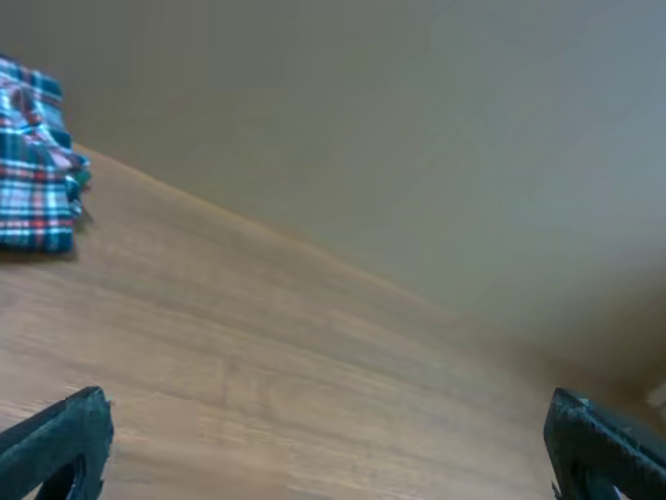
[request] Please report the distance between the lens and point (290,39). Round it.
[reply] 50 centimeters
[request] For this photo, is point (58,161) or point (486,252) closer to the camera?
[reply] point (58,161)
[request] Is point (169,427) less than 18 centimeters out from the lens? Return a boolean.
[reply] false
